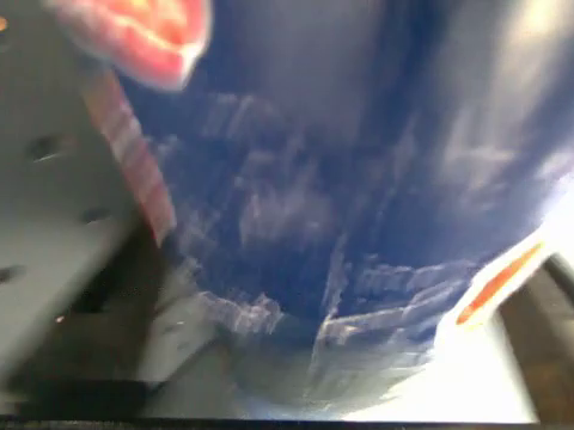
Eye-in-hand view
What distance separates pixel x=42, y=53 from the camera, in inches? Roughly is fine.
3 inches
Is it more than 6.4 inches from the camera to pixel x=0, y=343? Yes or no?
no
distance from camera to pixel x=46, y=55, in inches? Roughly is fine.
3 inches
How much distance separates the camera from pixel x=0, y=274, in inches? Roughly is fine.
4 inches
